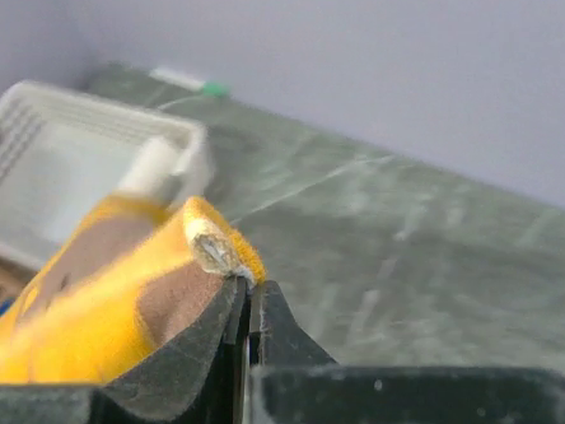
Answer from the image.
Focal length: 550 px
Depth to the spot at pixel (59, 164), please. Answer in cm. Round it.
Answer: The camera is 72 cm from the spot at pixel (59, 164).
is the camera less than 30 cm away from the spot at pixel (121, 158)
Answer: No.
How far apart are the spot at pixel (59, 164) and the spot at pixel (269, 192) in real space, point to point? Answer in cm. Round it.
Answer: Around 29 cm, point to point.
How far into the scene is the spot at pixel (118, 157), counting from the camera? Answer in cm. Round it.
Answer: Maybe 70 cm.
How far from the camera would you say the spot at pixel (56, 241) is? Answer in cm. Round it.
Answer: That's 65 cm.
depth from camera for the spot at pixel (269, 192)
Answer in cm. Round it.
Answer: Looks like 63 cm.
